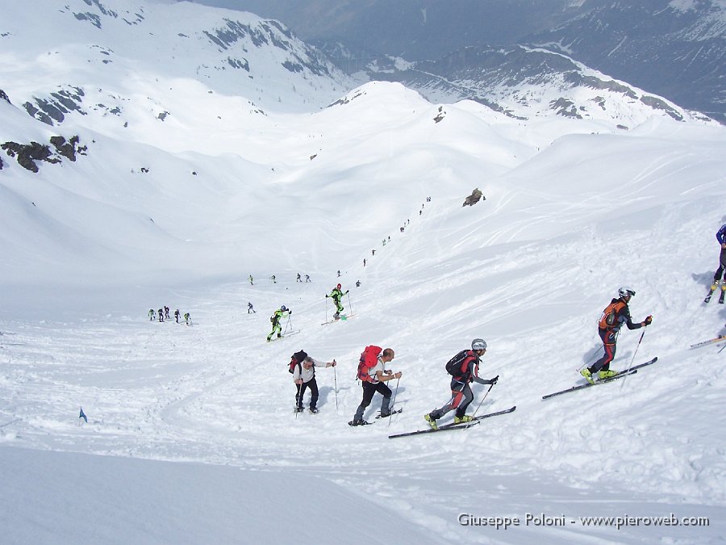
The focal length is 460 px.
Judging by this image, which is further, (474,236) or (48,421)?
(474,236)

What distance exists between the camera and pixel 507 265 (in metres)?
19.2

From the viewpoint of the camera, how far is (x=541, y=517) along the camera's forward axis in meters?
5.04

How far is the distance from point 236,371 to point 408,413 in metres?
7.04

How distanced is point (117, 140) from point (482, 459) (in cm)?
8914

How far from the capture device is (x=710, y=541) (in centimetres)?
421

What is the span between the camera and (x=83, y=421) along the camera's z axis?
9.34 meters

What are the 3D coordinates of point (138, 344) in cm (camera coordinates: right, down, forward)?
(-920, 294, 1872)

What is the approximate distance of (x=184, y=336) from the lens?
20562 millimetres

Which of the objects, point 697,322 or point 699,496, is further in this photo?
point 697,322

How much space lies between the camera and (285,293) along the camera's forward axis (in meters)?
33.5

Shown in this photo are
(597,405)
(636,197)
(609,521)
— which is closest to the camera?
(609,521)

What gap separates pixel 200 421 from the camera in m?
10.4

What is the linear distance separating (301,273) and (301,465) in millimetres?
35724

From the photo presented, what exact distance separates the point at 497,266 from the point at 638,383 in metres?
11.8

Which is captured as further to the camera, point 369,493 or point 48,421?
point 48,421

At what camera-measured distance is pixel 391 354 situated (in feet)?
30.6

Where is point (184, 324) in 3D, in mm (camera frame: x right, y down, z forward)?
(-9158, 2687, 23422)

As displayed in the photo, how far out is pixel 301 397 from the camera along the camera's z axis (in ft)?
34.8

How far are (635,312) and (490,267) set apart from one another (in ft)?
28.1

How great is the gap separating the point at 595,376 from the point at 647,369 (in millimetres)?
888

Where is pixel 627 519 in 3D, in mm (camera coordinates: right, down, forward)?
(2818, 2633, 4875)

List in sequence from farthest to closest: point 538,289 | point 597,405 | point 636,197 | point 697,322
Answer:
point 636,197 → point 538,289 → point 697,322 → point 597,405
